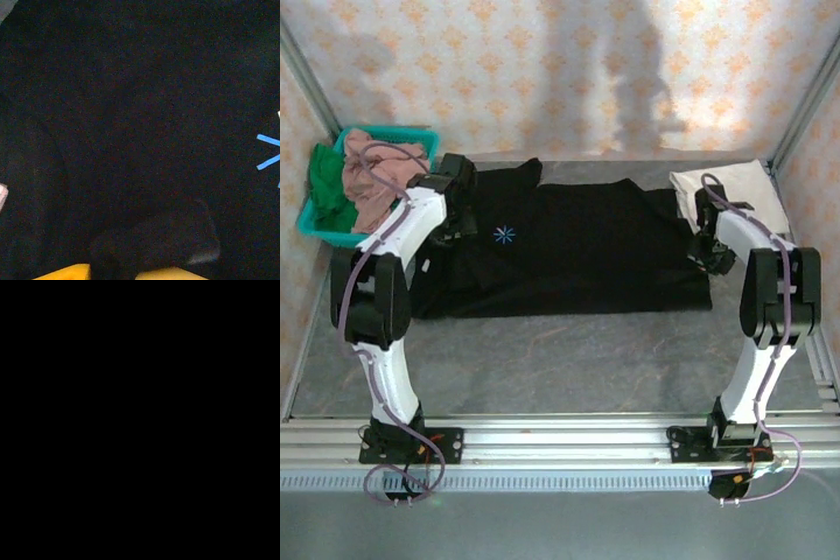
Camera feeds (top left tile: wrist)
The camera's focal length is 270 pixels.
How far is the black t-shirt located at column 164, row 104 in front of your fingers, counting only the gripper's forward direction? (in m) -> Roughly 0.113 m ahead of the tips.
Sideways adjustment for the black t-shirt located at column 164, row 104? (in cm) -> It comes to 3.6 cm to the right.
